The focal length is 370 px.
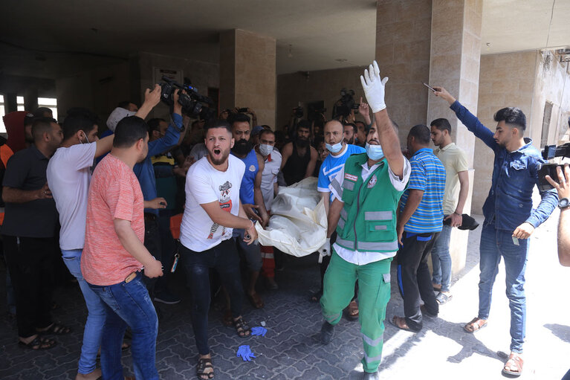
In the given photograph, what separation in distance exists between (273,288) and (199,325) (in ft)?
5.50

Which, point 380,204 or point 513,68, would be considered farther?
point 513,68

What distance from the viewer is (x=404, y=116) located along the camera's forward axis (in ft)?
17.0

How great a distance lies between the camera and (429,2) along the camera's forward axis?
15.9 feet

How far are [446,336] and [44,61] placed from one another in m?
12.8

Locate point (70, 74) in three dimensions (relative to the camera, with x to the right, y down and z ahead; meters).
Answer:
(-7.90, -4.24, 13.56)

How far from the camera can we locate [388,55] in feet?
17.4

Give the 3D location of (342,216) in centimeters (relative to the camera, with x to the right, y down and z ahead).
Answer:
(47, 21, 297)

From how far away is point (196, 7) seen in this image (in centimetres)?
618

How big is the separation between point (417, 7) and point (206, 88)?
23.9 ft

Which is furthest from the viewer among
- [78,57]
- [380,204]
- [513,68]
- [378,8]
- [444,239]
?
[78,57]

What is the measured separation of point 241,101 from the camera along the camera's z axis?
25.2ft

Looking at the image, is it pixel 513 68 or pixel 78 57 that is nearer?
pixel 513 68

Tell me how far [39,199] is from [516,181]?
401cm

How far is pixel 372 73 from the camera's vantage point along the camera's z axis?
225 cm

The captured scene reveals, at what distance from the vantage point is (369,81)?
226cm

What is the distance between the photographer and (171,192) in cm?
434

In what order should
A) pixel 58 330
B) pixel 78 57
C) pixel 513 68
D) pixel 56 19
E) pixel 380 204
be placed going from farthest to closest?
1. pixel 78 57
2. pixel 513 68
3. pixel 56 19
4. pixel 58 330
5. pixel 380 204

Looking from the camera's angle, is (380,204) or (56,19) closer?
(380,204)

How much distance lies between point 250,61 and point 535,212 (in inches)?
248

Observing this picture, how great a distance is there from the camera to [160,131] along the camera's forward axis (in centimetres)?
480

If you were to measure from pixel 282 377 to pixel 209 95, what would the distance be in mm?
9674

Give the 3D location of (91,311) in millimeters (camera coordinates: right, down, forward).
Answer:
(-1332, 840, 2541)
